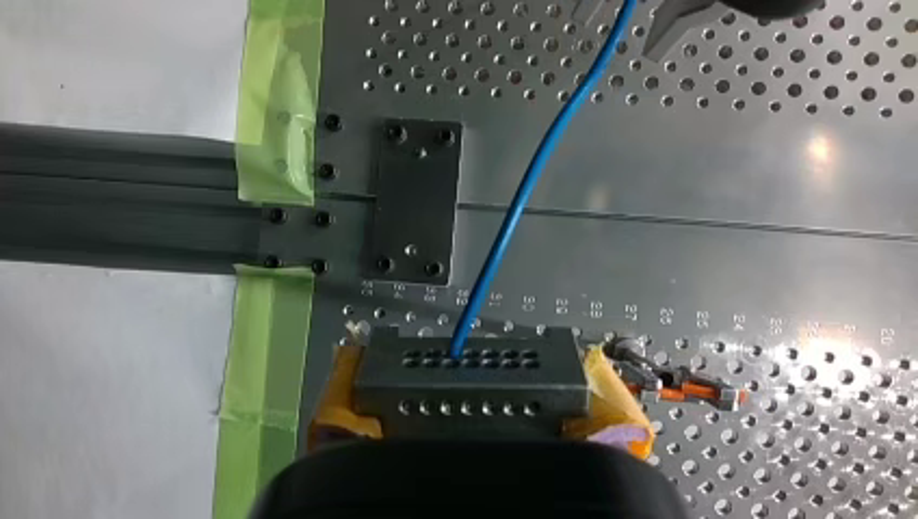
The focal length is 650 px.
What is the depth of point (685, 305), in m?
0.379
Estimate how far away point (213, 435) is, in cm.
41.1
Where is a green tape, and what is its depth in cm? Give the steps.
Position in the image: (263, 383)
Endpoints: (223, 389), (300, 397)
Span in pixels = √((300 − 223)² + (397 − 389)²) = 77 px
True span ≈ 5.0 cm
Distance = focal length × true span ÷ span in pixels = 650 × 5.0 ÷ 77 = 42.2 cm
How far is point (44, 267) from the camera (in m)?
0.432
